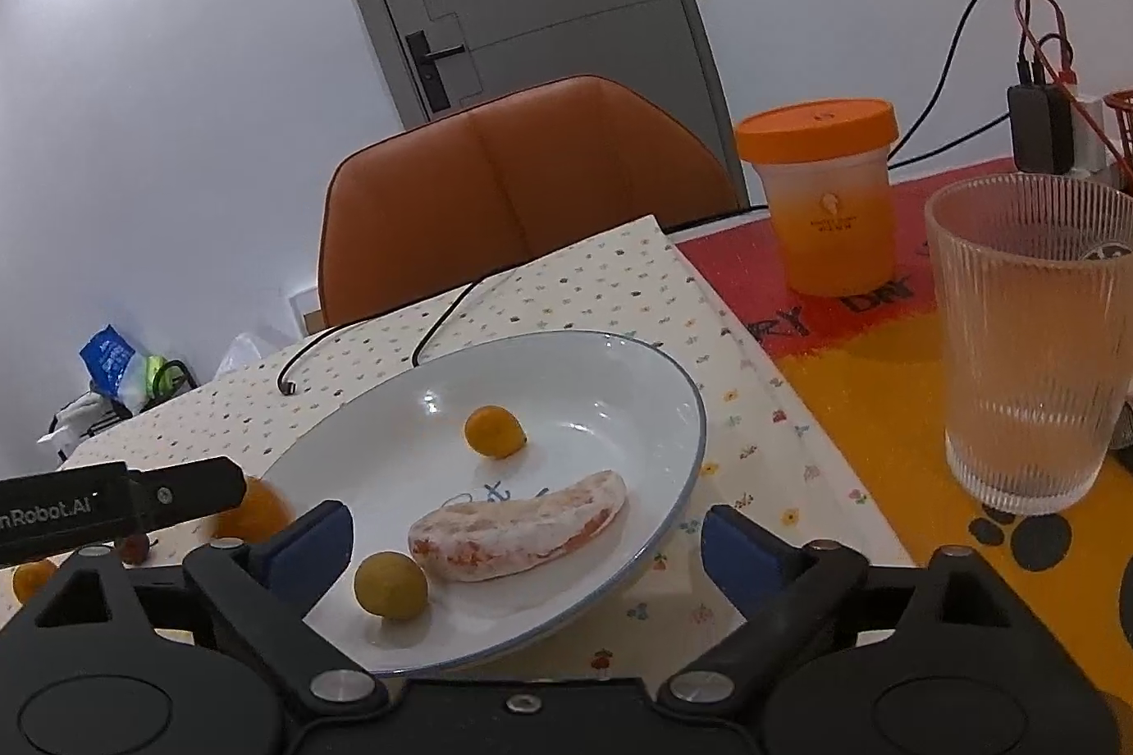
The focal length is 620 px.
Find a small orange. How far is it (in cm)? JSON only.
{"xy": [495, 434], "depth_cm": 27.8}
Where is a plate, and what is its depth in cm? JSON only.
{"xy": [595, 400], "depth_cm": 28.1}
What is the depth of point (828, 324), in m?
0.313
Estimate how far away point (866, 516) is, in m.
0.183
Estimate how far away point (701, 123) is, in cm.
161.7
